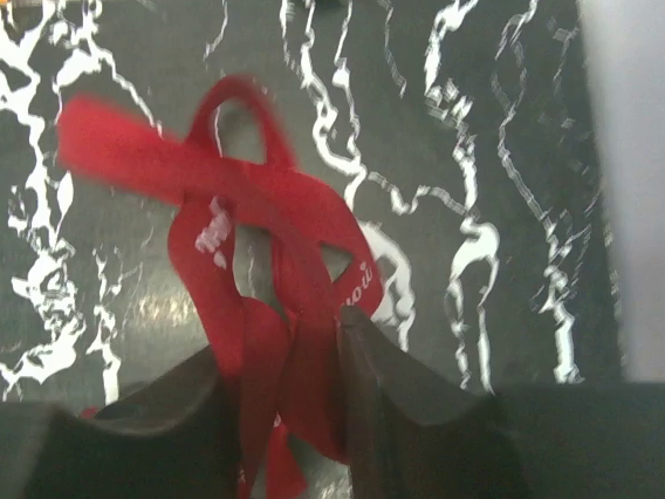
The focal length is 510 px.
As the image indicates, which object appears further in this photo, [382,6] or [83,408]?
[382,6]

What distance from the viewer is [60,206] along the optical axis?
0.673ft

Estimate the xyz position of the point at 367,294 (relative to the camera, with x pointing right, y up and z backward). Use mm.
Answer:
(14, -18, -210)

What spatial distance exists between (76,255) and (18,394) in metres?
0.061

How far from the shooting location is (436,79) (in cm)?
22.4

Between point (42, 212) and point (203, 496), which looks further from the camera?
point (42, 212)

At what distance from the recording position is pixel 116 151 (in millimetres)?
206

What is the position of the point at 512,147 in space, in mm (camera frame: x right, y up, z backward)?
(78, 45, -226)

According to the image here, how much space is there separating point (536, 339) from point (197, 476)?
0.622ft

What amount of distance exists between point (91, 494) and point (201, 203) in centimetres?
17.0

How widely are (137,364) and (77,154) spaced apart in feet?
0.300

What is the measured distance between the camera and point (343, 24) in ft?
0.727

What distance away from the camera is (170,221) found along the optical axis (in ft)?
0.685

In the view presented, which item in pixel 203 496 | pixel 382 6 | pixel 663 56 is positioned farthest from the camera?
pixel 382 6

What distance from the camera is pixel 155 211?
0.686ft

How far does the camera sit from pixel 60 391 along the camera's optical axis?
20.1 cm

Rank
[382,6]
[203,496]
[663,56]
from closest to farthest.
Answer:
[203,496] < [663,56] < [382,6]

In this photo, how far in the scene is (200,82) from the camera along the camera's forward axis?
0.702 feet

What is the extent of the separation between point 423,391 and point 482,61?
187 millimetres

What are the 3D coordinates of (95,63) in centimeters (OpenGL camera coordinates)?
(-10.1, 7.9, -21.0)

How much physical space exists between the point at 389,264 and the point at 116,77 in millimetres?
140

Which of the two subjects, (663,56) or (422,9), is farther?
(422,9)

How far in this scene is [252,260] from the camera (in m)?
0.211
